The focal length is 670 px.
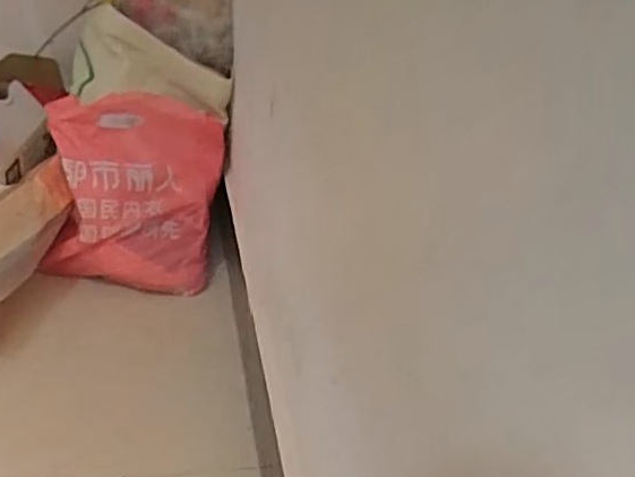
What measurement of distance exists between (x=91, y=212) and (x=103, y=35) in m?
0.265

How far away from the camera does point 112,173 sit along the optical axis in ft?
3.061

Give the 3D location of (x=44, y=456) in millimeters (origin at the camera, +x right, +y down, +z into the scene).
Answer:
(-313, 250, 775)

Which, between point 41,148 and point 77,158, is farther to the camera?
point 41,148

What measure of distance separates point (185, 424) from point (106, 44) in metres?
0.564

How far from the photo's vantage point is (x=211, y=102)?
106.5 cm

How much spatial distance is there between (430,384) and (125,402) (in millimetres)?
456

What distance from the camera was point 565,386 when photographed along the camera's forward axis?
0.924 m

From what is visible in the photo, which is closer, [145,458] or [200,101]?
[145,458]

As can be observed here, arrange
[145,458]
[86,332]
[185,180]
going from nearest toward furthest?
[145,458]
[86,332]
[185,180]

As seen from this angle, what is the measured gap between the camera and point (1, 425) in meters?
0.809

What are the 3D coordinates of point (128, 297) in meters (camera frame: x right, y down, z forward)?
(-0.283, 0.088, 1.009)

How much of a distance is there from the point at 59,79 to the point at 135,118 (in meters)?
0.213

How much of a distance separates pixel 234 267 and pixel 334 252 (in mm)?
159

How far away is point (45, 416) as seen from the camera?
82.4 cm

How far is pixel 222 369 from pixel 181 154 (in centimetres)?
33.4

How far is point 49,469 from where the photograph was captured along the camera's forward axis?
76.0 cm

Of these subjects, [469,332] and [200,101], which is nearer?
[469,332]

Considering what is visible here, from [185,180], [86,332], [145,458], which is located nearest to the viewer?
[145,458]

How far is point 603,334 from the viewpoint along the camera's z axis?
90.9cm

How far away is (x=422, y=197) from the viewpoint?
1014 mm

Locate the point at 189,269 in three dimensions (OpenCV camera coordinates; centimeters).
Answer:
(-19.7, 4.7, 104.0)

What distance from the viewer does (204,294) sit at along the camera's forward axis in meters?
1.043
